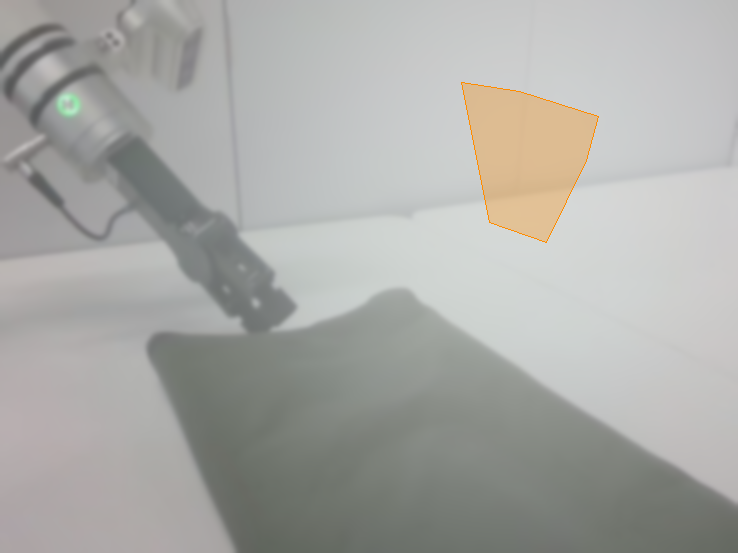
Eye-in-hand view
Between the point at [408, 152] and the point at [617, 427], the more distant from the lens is the point at [408, 152].
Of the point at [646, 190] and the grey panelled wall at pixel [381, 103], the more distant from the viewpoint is the point at [646, 190].
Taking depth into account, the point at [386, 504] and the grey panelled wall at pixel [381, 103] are 58.6cm apart.
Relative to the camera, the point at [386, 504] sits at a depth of 33.7cm.
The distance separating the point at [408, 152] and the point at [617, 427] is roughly 52.8cm.
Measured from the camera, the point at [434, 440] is 38.7cm away.
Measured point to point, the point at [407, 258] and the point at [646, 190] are 44.6cm apart.
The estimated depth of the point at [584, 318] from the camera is 56.3cm.
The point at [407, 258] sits 71.1cm from the camera.
